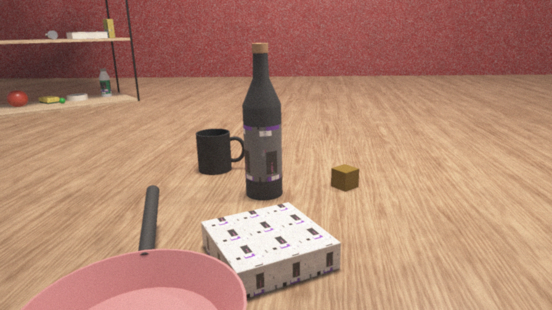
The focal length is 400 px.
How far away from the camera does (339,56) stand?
285.8cm

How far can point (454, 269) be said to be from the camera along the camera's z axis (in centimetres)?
55.0

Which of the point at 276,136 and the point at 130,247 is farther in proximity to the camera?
the point at 276,136

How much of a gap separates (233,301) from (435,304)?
0.805ft

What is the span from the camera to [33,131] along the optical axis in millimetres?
1393

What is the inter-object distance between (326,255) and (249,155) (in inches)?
11.58

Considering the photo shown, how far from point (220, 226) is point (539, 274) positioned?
44.8 centimetres

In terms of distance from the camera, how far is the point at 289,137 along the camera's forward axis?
1.252m

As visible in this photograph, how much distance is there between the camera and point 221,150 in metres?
0.923

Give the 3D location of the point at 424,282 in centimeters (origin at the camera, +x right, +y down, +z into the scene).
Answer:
(19.6, 16.9, 52.3)

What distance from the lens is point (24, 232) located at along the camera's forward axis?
680 mm

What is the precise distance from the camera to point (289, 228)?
0.586m

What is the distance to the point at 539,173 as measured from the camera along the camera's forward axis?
904 mm

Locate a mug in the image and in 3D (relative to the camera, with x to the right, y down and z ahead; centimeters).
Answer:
(215, 151), at (-13.9, -0.8, 91.8)

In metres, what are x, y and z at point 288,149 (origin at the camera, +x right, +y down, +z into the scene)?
(0.036, -0.015, 1.122)

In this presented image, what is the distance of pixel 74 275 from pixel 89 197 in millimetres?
370

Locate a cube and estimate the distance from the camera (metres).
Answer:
(344, 177), 0.814 metres

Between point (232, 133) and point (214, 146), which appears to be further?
point (232, 133)

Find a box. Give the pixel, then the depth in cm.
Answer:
(271, 247), 53.6 cm

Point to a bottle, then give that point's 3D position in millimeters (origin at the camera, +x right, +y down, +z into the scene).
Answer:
(262,131), at (-25, -44, 745)
